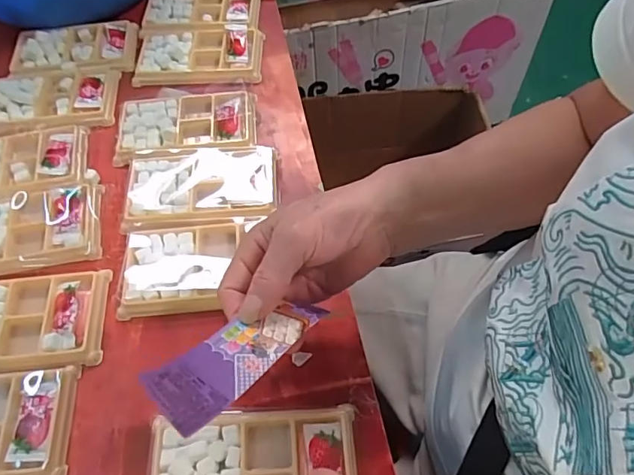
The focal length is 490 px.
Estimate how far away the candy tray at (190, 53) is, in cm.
54.2
